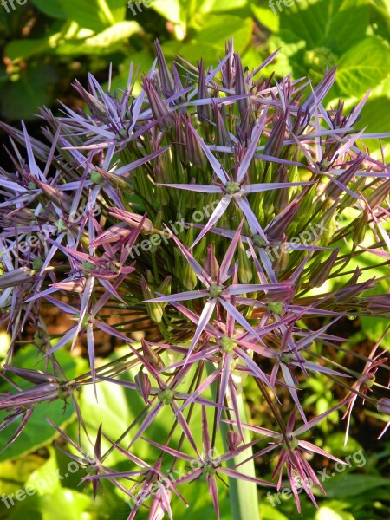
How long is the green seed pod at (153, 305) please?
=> 0.6 in
